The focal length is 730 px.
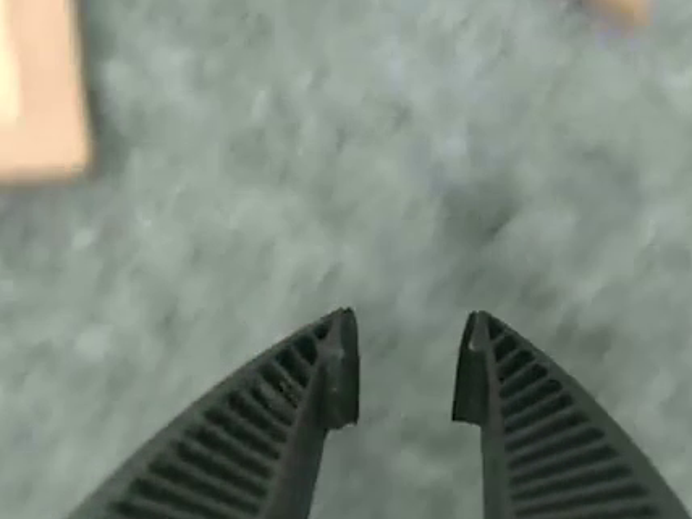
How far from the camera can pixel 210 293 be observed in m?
0.147

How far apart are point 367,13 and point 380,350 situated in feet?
0.243

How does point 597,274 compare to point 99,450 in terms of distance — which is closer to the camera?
point 99,450

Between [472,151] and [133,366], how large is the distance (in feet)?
0.280

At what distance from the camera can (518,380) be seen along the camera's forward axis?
0.112 metres

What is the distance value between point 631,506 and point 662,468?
0.101 metres

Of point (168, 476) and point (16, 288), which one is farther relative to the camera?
point (16, 288)

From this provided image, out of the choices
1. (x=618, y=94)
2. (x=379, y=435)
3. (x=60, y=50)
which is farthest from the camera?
(x=618, y=94)

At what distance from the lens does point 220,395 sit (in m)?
0.105

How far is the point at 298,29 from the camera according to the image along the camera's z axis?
6.14 inches

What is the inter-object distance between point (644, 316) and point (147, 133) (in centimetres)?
12.2

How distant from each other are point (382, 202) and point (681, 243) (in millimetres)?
80

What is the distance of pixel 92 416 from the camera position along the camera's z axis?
0.140 metres

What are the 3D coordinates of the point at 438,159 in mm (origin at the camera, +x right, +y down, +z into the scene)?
(21, -23, 163)

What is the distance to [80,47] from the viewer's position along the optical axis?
14.3cm

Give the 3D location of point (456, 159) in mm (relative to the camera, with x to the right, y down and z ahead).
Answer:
(25, -23, 165)

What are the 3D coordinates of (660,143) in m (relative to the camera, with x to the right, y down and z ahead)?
(0.080, -0.030, 0.182)

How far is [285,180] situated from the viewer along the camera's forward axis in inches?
6.02

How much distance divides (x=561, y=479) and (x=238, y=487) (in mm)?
40

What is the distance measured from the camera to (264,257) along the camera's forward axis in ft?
0.494

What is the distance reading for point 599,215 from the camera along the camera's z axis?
0.174 meters

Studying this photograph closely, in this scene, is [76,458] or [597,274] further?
[597,274]

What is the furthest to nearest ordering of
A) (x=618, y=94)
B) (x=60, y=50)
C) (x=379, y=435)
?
(x=618, y=94)
(x=379, y=435)
(x=60, y=50)
